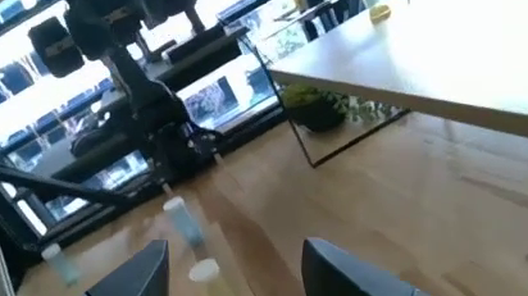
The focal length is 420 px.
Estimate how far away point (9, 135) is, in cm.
313.9
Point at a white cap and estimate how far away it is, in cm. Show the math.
Pixel: (204, 272)
Edges: (190, 278), (217, 264)
Size in the image = √((217 - 190)² + (278 - 264)²) = 30 px
Physical size ≈ 2.7 cm
Depth = focal length · physical size / size in the image = 420 · 2.7 / 30 = 37.8 cm
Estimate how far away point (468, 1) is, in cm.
33.8
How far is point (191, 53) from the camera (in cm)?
112.3
